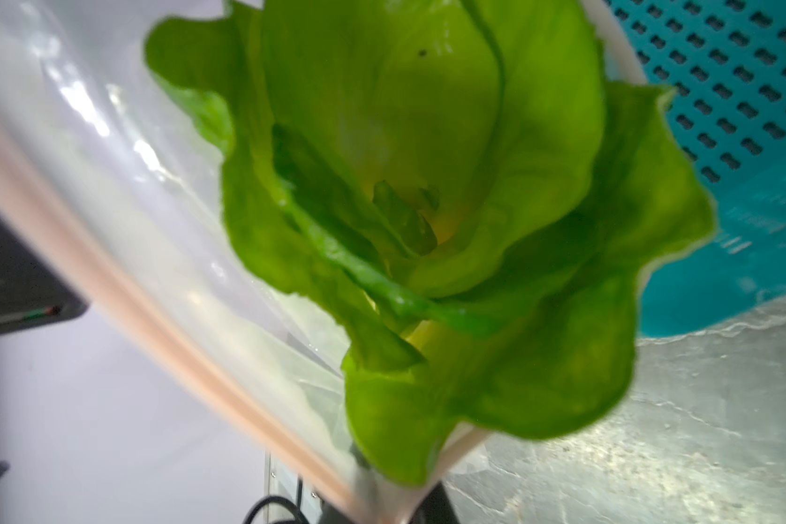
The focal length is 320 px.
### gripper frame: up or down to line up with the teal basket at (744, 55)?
up

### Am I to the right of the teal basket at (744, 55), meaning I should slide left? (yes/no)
no

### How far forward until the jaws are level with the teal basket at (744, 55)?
approx. 0.130m

